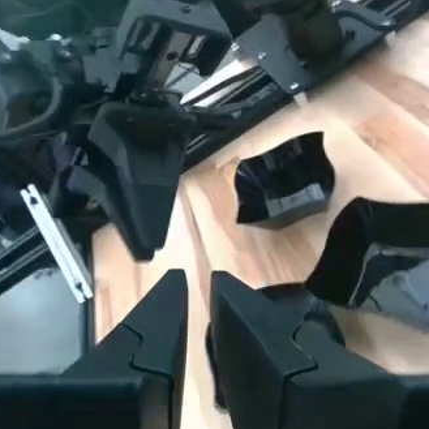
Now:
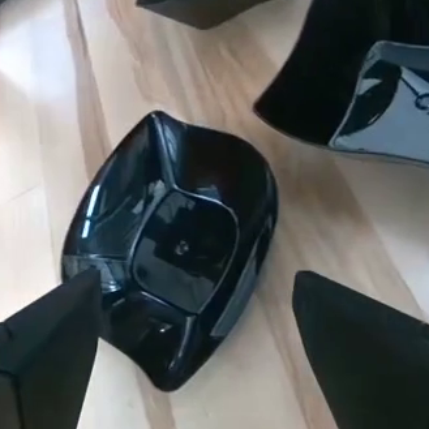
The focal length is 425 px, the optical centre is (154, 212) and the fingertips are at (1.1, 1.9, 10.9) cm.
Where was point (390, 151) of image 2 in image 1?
[375, 308]
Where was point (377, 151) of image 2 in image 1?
[369, 308]
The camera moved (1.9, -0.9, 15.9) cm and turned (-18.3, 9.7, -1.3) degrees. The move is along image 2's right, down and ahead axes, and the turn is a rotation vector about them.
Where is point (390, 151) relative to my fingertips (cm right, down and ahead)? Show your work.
Same point in image 1: (375, 308)
Lens distortion: small
With the camera's turn undone = (375, 308) rotated by (18.3, -9.7, 1.3) degrees = (286, 172)
Shift in x = 286 − 390 = -104 px
Pixels from centre = 286 − 154 = 132 px
Depth = (focal length × move right − pixels from centre × move ahead) ÷ shift = (425 × 1.9 − 132 × 15.9) ÷ (-104) = (807.5 − 2098.8) ÷ (-104) = -1291.3 ÷ (-104) = 12.4 cm
Right of the camera = (x − centre x) × depth ÷ focal length = (390 − 154) × 12.4 ÷ 425 = 6.9 cm
Down from the camera = (y − centre y) × depth ÷ focal length = (151 − 212) × 12.4 ÷ 425 = -1.8 cm
From the fingertips = (right, down, depth) − fingertips = (6.9, -1.8, 12.4) − (1.1, 1.9, 10.9) = (5.8, -3.7, 1.5) cm
Between the fingers? no
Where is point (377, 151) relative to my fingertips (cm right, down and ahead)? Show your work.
Same point in image 1: (369, 308)
Lens distortion: small
With the camera's turn undone = (369, 308) rotated by (18.3, -9.7, 1.3) degrees = (281, 172)
Shift in x = 281 − 377 = -96 px
Pixels from centre = 281 − 154 = 127 px
Depth = (focal length × move right − pixels from centre × move ahead) ÷ shift = (425 × 1.9 − 127 × 15.9) ÷ (-96) = (807.5 − 2019.3) ÷ (-96) = -1211.8 ÷ (-96) = 12.6 cm
Right of the camera = (x − centre x) × depth ÷ focal length = (377 − 154) × 12.6 ÷ 425 = 6.6 cm
Down from the camera = (y − centre y) × depth ÷ focal length = (151 − 212) × 12.6 ÷ 425 = -1.8 cm
From the fingertips = (right, down, depth) − fingertips = (6.6, -1.8, 12.6) − (1.1, 1.9, 10.9) = (5.5, -3.7, 1.7) cm
Between the fingers? no
